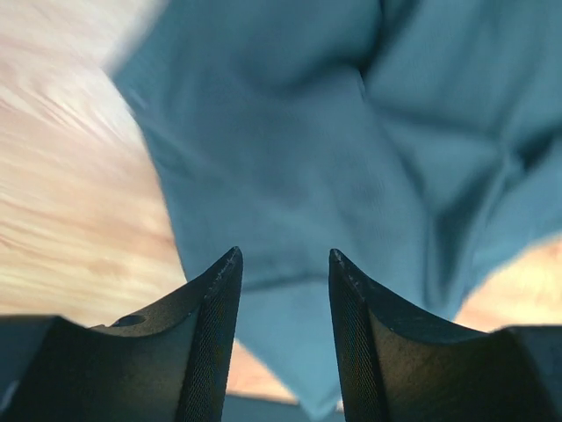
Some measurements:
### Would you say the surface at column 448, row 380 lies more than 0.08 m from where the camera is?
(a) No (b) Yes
(a)

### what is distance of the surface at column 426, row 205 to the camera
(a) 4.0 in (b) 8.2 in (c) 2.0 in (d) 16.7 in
(b)

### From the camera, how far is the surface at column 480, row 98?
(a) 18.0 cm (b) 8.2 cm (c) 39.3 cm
(a)

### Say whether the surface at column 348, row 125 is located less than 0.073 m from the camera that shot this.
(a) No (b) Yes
(a)

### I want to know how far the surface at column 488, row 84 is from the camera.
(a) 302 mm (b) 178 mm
(b)

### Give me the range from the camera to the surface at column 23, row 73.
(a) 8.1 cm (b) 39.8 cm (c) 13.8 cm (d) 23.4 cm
(c)

